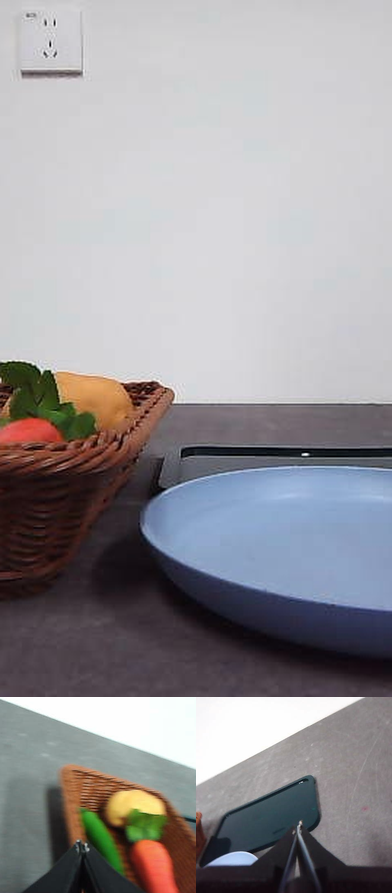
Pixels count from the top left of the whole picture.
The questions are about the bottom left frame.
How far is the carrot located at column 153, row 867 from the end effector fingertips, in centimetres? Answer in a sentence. Distance from the claw tips to the carrot located at column 153, row 867 is estimated at 18.6 cm.
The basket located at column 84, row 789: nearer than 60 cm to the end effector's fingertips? yes
